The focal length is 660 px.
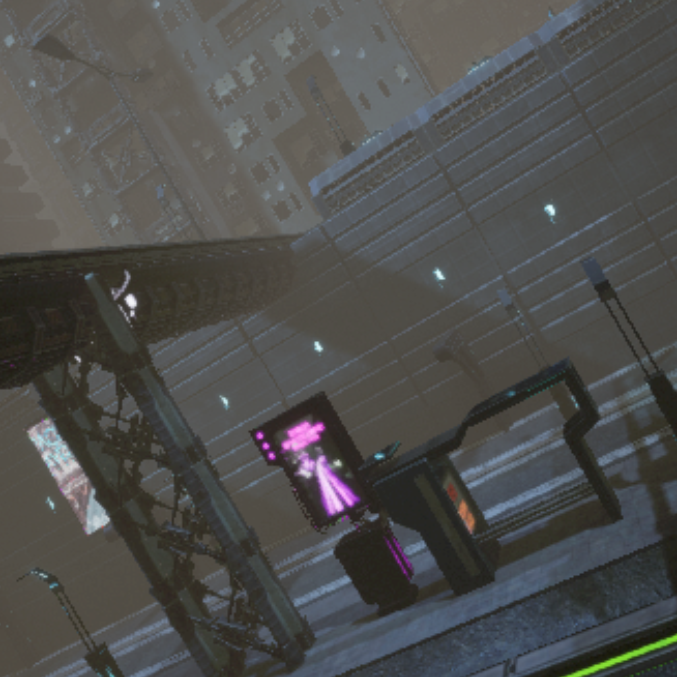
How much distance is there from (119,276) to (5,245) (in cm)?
4599

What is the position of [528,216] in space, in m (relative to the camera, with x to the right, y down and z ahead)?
(8.09, -5.19, 27.05)

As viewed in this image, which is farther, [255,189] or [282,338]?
[255,189]

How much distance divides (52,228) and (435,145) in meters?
48.3

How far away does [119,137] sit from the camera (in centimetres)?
4678

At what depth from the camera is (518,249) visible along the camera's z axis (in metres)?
27.4

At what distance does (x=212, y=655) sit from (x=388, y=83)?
34.2 meters

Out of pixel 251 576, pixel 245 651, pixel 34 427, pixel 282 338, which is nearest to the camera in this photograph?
pixel 251 576

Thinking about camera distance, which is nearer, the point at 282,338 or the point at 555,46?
the point at 555,46

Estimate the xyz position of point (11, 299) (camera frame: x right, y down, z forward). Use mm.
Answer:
(-7157, -923, 15471)

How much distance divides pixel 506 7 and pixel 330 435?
5748 centimetres

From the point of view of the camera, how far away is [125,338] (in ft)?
62.4

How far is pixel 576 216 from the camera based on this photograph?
26.4m

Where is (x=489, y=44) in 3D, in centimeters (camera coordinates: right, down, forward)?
(1450, -2807, 6072)

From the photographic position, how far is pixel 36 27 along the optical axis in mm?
50732

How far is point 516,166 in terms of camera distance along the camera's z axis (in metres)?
26.6

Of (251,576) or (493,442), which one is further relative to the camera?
(493,442)

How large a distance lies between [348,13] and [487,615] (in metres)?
38.1

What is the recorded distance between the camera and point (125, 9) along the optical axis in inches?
1838

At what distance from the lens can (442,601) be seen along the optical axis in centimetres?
1684

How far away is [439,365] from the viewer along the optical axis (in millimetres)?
29261

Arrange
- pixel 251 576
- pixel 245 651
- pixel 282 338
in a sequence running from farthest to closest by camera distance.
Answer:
1. pixel 282 338
2. pixel 245 651
3. pixel 251 576

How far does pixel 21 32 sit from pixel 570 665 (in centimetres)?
5052
